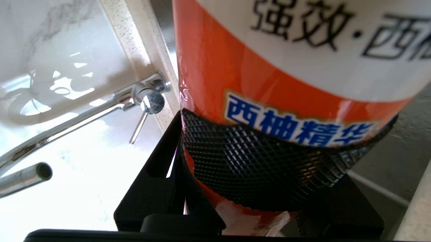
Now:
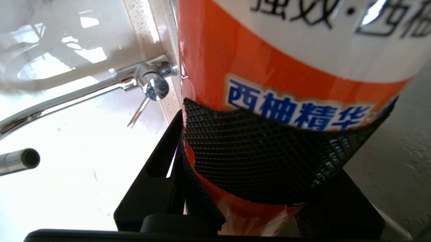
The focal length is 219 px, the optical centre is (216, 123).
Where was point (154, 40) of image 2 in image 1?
[145, 62]
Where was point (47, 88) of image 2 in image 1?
[50, 119]
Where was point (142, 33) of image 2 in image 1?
[134, 57]
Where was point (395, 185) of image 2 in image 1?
[390, 158]
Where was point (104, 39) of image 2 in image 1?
[100, 67]
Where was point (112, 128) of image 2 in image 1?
[114, 151]
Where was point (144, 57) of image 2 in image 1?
[138, 79]
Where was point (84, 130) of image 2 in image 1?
[88, 156]
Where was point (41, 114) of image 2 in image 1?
[49, 140]
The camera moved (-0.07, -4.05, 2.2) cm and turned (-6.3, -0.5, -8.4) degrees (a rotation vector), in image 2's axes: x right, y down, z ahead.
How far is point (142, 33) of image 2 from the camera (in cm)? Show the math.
Same point in image 1: (134, 57)
Lens distortion: small
With the camera's turn undone = (134, 57) rotated by (6.3, 0.5, 8.4) degrees = (145, 18)
Disparity in y = 18 − 33 = -15 px
Pixels from centre = 18 − 123 = -105 px
Depth = (focal length × move down − pixels from centre × move ahead) ÷ disparity = (219 × (-4.05) − (-105) × 2.2) ÷ (-15) = (-886.95 − (-231)) ÷ (-15) = -655.95 ÷ (-15) = 43.7 cm
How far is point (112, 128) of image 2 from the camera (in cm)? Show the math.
Same point in image 1: (114, 151)
Lens distortion: small
With the camera's turn undone = (114, 151) rotated by (6.3, 0.5, 8.4) degrees = (116, 112)
Disparity in y = 112 − 128 = -16 px
Pixels from centre = 112 − 123 = -11 px
Depth = (focal length × move down − pixels from centre × move ahead) ÷ disparity = (219 × (-4.05) − (-11) × 2.2) ÷ (-16) = (-886.95 − (-24.2)) ÷ (-16) = -862.75 ÷ (-16) = 53.9 cm
